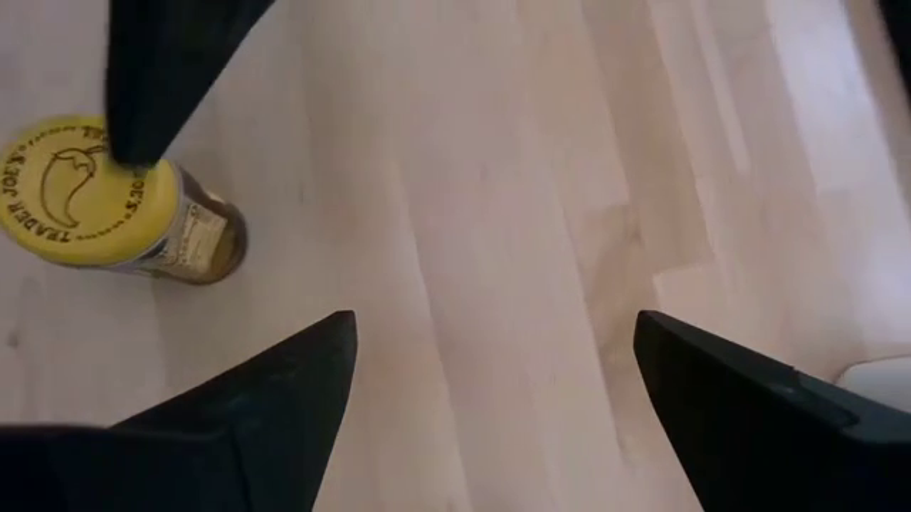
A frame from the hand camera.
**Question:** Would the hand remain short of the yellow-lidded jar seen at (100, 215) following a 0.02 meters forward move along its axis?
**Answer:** Yes

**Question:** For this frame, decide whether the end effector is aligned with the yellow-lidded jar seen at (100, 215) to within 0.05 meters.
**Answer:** No

